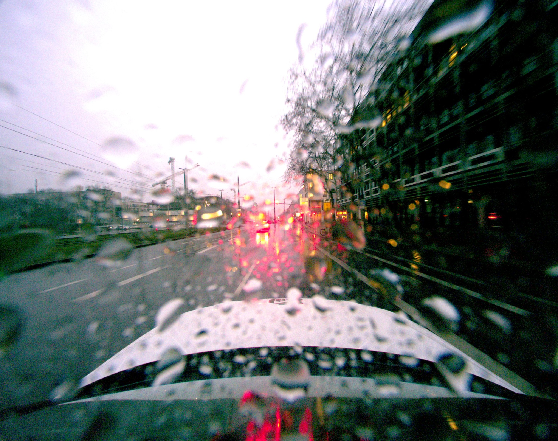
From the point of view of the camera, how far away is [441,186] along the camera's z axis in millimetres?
17317

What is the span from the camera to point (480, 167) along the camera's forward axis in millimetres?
14975

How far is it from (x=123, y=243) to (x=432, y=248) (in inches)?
736

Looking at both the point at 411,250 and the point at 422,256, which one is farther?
the point at 411,250

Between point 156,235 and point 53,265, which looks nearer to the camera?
point 53,265

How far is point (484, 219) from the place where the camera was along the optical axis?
582 inches

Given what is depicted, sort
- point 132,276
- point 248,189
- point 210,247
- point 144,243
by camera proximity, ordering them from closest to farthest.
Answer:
point 132,276 → point 210,247 → point 144,243 → point 248,189

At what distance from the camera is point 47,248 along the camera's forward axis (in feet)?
41.4

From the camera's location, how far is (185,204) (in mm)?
20770

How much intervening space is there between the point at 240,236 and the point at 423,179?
132 feet

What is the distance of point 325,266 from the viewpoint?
19.8 metres

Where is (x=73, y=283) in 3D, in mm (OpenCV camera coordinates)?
(-5418, 1636, 5395)

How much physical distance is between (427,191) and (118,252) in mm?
24930

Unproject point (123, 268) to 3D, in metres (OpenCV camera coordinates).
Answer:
(-5.42, 1.64, 7.10)

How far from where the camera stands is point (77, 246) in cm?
1282

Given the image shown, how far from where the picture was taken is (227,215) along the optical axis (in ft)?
165

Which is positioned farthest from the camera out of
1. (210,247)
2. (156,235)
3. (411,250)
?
(156,235)

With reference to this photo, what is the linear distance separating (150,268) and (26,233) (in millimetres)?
59454

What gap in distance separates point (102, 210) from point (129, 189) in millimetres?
14779

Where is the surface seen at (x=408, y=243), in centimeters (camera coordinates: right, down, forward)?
(687, 131, 1142)

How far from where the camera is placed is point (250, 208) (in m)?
51.3

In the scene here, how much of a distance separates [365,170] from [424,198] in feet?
32.5

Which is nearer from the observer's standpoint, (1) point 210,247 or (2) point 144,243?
(1) point 210,247
